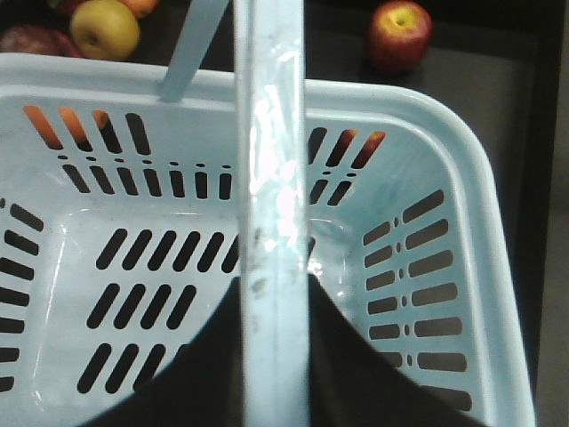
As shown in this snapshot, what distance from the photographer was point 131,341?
0.311 meters

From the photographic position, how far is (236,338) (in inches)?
3.31

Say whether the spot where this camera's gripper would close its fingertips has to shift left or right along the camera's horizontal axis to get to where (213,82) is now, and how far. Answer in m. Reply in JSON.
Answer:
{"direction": "left", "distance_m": 0.030}

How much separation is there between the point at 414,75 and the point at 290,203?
529 millimetres

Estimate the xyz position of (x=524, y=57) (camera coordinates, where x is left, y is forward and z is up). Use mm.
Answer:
(-313, 557, 174)

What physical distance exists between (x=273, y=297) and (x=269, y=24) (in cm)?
5.7

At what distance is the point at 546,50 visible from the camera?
0.520 m

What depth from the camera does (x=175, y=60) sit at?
0.626 ft

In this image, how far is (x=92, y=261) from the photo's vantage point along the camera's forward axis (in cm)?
32.3

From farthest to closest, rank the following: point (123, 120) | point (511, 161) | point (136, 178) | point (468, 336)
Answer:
point (511, 161), point (136, 178), point (123, 120), point (468, 336)

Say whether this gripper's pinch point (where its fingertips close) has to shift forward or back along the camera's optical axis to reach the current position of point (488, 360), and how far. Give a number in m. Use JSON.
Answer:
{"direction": "forward", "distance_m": 0.069}

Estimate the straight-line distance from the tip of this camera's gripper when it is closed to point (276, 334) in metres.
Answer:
0.043

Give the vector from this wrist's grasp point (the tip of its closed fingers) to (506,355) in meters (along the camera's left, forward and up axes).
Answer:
(-0.095, 0.064, -0.036)

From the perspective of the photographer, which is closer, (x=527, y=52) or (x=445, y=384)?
(x=445, y=384)

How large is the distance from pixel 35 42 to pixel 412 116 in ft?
1.262

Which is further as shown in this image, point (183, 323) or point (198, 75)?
point (183, 323)

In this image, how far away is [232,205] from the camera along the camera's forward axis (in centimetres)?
33.8

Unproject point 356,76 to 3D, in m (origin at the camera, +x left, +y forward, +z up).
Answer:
(-0.106, 0.565, 0.152)

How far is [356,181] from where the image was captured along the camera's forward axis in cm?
29.0

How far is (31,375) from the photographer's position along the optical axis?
29.6 centimetres

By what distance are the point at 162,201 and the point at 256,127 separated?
0.253 m

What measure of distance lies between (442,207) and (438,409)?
0.582ft

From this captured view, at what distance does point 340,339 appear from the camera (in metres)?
0.085

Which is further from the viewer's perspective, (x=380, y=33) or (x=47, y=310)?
(x=380, y=33)

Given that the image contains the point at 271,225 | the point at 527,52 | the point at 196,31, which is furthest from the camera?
the point at 527,52

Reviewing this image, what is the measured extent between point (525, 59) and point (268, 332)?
0.604m

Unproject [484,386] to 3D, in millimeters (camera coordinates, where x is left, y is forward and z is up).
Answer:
(-87, 186, -79)
